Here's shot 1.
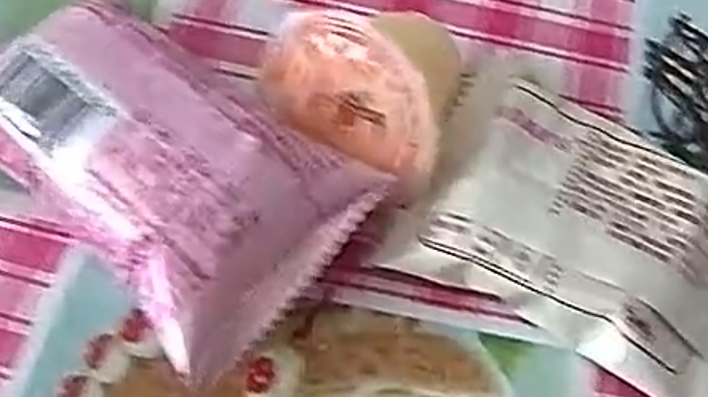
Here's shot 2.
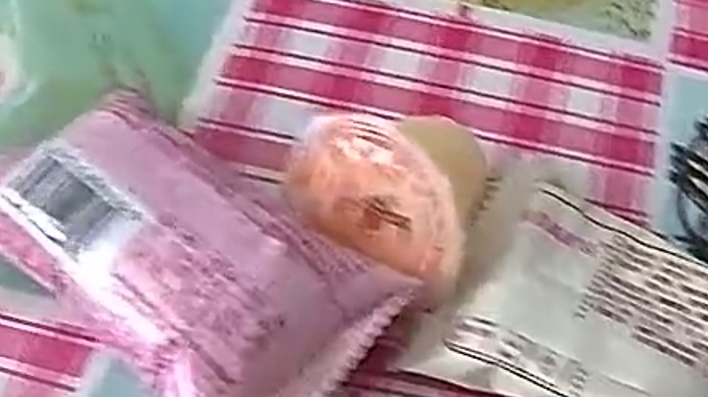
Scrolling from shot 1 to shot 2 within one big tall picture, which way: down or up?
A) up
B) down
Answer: A
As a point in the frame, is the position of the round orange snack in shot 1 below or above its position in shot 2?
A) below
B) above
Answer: B
